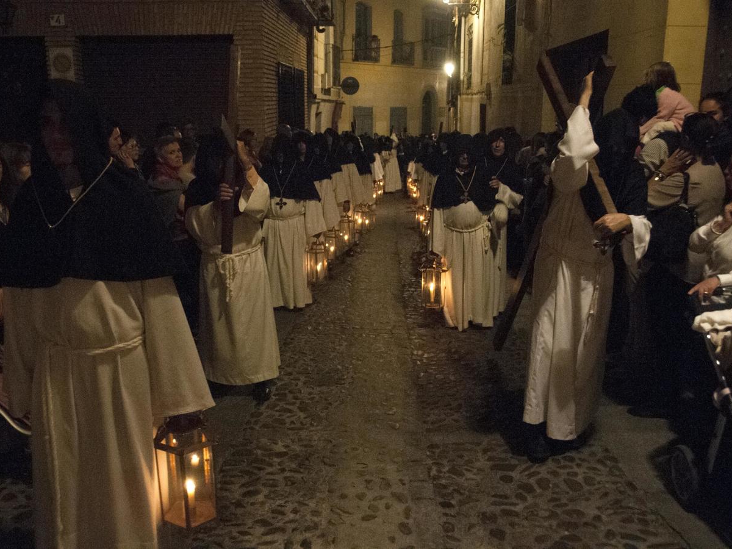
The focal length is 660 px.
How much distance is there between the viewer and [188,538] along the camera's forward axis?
3.23 metres

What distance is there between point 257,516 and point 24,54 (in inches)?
434

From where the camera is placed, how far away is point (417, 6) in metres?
39.1

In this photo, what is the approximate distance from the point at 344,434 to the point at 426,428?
0.63m

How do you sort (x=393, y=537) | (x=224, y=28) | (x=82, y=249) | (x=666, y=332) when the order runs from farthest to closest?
(x=224, y=28) → (x=666, y=332) → (x=393, y=537) → (x=82, y=249)

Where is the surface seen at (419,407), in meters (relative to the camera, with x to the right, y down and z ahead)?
(0.44, 1.09, 5.44)

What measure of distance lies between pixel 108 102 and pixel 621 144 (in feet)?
35.4

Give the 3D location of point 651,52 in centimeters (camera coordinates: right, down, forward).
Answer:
(329, -257, 768)

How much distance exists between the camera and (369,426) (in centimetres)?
508

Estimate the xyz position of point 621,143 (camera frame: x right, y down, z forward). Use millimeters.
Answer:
(1521, -782, 3954)

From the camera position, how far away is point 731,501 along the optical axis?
12.7ft

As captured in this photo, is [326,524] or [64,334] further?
[326,524]

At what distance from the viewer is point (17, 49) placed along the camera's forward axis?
11733mm

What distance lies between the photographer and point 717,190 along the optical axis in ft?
15.4

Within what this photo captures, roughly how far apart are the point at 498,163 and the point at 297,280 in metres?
2.73

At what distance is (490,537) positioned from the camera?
12.1ft

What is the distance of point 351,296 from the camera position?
8.90 meters

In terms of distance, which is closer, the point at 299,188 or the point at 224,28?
the point at 299,188

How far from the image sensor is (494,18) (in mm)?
20247

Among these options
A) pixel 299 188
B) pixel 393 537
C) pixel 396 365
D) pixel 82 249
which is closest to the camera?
pixel 82 249

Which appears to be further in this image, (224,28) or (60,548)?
(224,28)

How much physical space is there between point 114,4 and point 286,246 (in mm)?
6647

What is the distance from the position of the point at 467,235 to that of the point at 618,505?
12.4 feet
